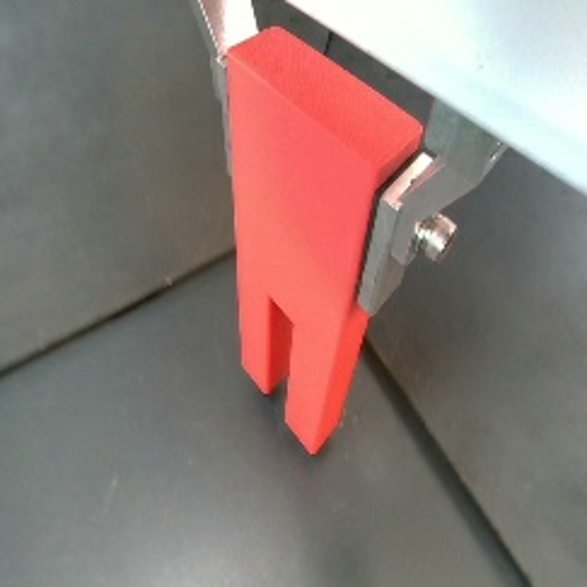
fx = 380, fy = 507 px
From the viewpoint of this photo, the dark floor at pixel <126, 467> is 22.5 centimeters away.
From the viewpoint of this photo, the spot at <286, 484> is 22.3 centimeters away.
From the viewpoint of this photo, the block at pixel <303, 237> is 13.9 centimeters away.
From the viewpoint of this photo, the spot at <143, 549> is 20.4 centimeters away.
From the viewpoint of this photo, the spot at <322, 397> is 18.0 centimeters away.
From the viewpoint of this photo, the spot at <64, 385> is 24.9 centimeters away.
